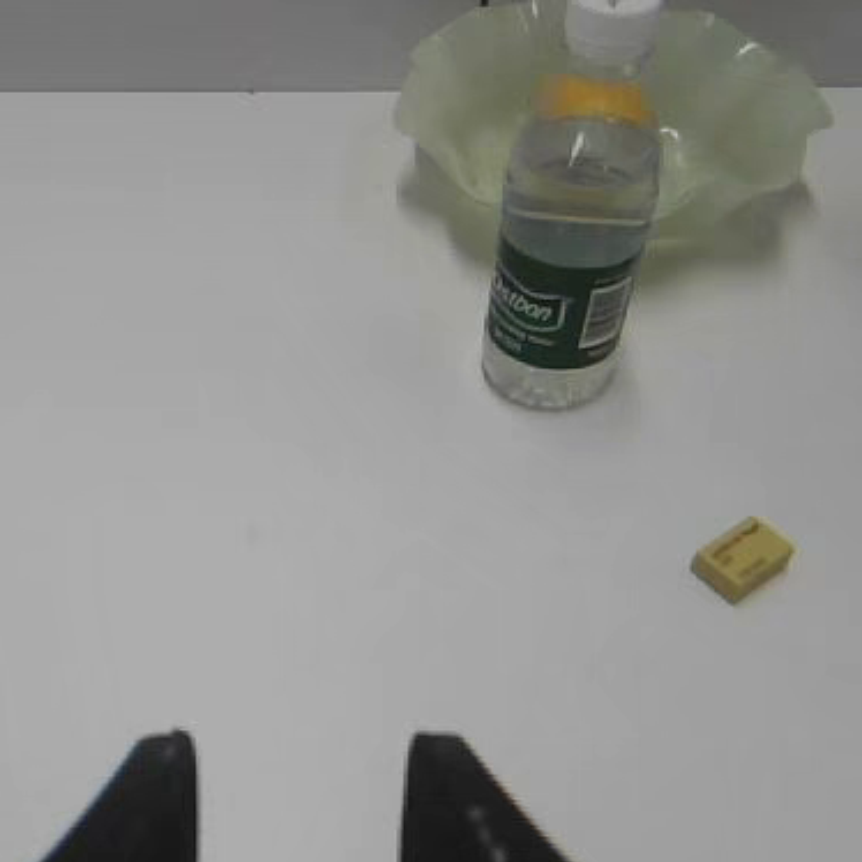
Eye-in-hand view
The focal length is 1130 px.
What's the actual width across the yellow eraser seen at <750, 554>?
2.4 cm.
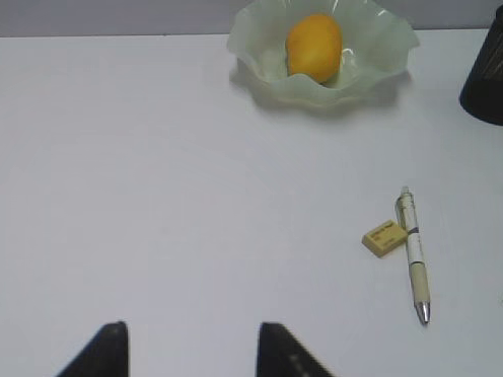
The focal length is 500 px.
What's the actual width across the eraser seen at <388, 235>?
2.3 cm.
